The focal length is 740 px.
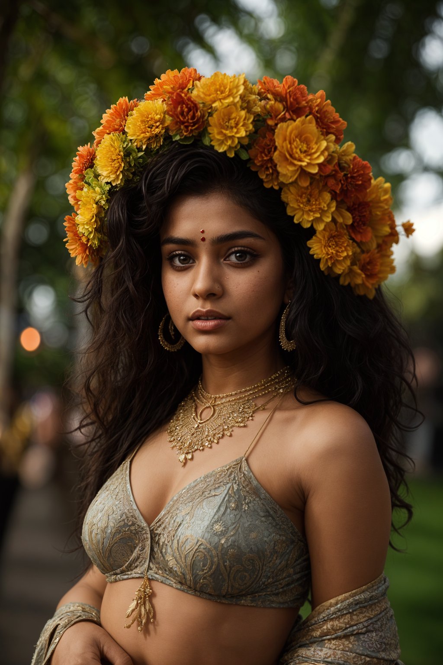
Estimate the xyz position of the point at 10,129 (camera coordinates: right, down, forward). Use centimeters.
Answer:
(-221, -212, 773)

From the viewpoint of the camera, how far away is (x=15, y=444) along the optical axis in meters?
6.18

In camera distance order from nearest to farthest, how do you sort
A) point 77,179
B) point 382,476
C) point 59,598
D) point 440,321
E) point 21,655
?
point 382,476 → point 77,179 → point 21,655 → point 59,598 → point 440,321

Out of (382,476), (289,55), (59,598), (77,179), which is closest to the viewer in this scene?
(382,476)

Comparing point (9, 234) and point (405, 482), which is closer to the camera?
point (405, 482)

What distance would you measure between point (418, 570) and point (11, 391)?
576 centimetres

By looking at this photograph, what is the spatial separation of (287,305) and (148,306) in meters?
0.50

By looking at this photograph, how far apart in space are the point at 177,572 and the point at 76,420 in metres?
4.38

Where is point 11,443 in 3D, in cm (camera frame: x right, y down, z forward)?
(-175, 93, 613)

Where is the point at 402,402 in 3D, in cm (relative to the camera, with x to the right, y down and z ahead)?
(59, 23, 239)

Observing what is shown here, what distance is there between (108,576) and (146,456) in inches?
15.1

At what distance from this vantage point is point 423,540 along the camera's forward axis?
9633 mm

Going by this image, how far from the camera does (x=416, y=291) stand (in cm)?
2373

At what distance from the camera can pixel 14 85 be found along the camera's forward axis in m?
5.47

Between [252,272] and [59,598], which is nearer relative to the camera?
[252,272]

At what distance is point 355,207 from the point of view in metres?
2.22

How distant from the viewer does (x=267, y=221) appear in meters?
2.16

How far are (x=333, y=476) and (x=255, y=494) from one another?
23cm

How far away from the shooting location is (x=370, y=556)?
1.97 meters

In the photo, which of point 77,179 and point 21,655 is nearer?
point 77,179

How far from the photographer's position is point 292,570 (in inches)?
80.7

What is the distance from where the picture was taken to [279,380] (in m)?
2.31

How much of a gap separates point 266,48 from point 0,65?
390 centimetres
